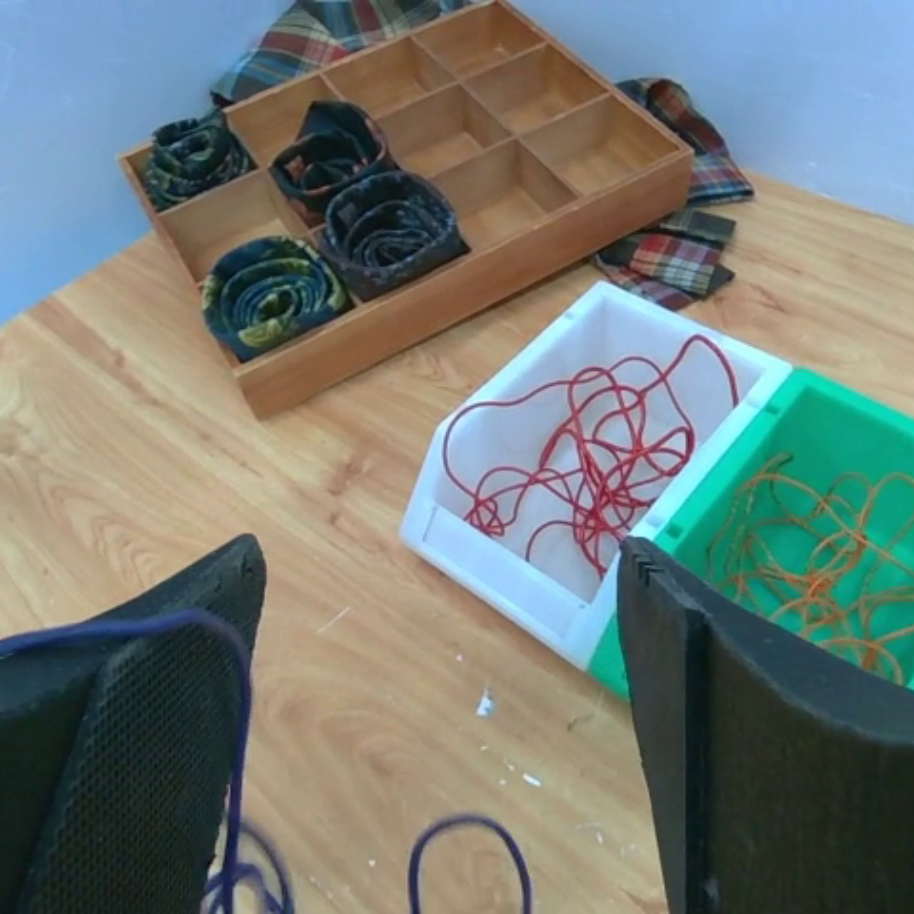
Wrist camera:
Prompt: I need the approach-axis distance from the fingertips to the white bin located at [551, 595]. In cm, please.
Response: It's 11.6 cm.

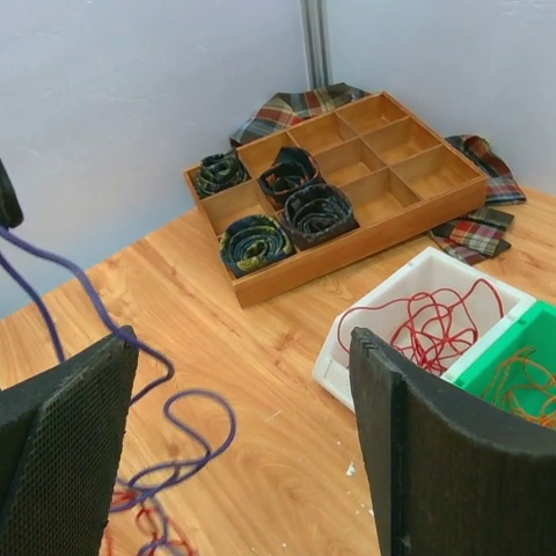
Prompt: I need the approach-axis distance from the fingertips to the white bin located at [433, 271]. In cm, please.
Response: It's 25.9 cm.

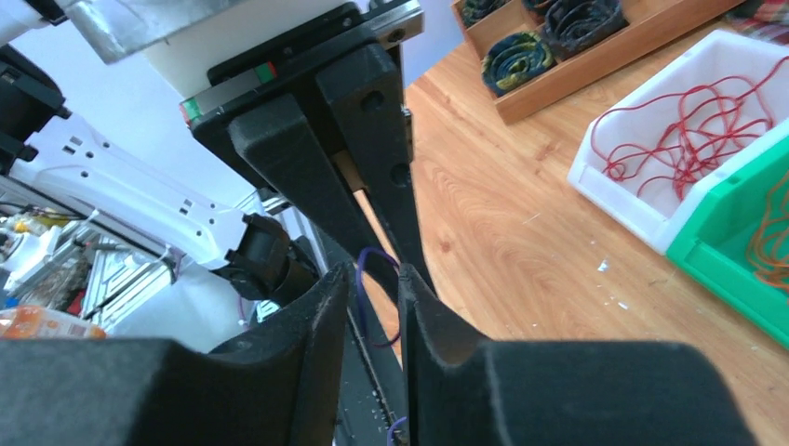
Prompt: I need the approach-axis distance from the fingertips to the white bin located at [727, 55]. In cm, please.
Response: It's 26.6 cm.

